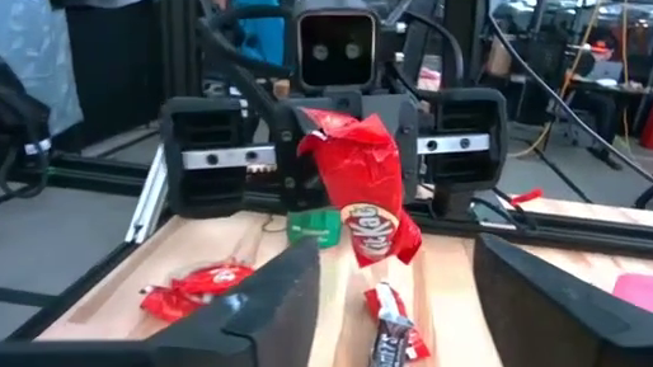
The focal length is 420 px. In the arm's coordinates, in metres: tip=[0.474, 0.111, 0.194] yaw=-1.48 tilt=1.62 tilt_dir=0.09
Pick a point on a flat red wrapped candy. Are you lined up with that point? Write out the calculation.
Flat red wrapped candy: at (198, 286)
Where the gripper would land, going straight down: below the image
Gap right in the image ≈ -0.144 m
Gap up in the image ≈ 0.224 m
Image right, in the arm's axes = (cos(yaw), sin(yaw)) = (cos(-1.48), sin(-1.48)) = (0.091, -0.996)
Image up, in the arm's axes = (-sin(yaw), cos(yaw)) = (0.996, 0.091)
Move = gap right · image right + gap up · image up = -0.144 · (0.091, -0.996) + 0.224 · (0.996, 0.091) = (0.210, 0.164) m
Goal = tip + move = (0.474, 0.111) + (0.210, 0.164) = (0.684, 0.275) m
Distance to move = √(0.210² + 0.164²) = 0.266 m
Lined up (within 0.02 m)? 0.266 ≥ 0.02, so no
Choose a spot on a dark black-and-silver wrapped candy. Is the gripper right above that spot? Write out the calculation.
Dark black-and-silver wrapped candy: at (381, 366)
Where the gripper would land, going straight down: below the image
Gap right in the image ≈ 0.020 m
Gap up in the image ≈ 0.161 m
Image right, in the arm's axes = (cos(yaw), sin(yaw)) = (cos(-1.48), sin(-1.48)) = (0.091, -0.996)
Image up, in the arm's axes = (-sin(yaw), cos(yaw)) = (0.996, 0.091)
Move = gap right · image right + gap up · image up = 0.020 · (0.091, -0.996) + 0.161 · (0.996, 0.091) = (0.162, -0.005) m
Goal = tip + move = (0.474, 0.111) + (0.162, -0.005) = (0.636, 0.106) m
Distance to move = √(0.162² + (-0.005)²) = 0.162 m
Lined up (within 0.02 m)? 0.162 ≥ 0.02, so no
